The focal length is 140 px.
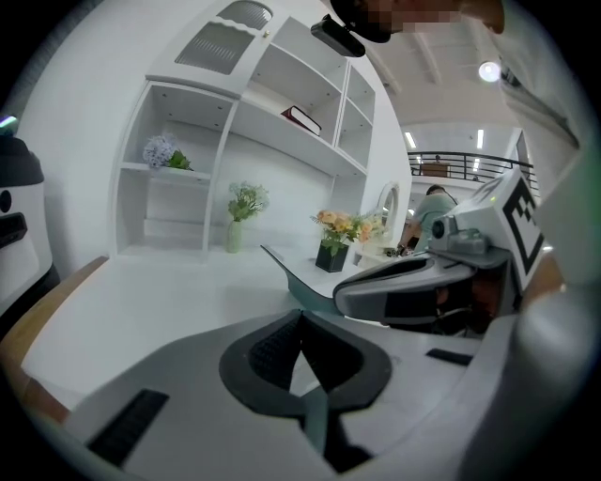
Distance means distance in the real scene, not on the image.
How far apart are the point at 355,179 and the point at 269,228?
584mm

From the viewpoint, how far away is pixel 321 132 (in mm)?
589

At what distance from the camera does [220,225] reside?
595mm

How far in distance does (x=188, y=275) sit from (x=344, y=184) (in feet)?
2.97

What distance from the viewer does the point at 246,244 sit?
0.68 meters

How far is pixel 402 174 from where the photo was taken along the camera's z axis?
1.66 m

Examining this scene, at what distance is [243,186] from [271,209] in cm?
27.5

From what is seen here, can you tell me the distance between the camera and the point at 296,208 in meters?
0.82

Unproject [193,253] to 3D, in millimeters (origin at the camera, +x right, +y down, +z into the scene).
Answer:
(-369, 47, 427)

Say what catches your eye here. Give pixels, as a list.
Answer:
- notebook cover [300, 278]

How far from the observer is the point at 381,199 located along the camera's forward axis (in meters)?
1.36

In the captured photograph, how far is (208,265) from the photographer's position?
39.1 cm

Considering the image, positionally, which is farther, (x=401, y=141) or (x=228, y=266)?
(x=401, y=141)

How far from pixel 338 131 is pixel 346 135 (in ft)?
1.24

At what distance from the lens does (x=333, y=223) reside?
43.6 centimetres

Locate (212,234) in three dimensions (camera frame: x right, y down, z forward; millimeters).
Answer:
(-390, -24, 577)

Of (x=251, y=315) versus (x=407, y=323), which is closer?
(x=407, y=323)

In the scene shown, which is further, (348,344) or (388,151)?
(388,151)
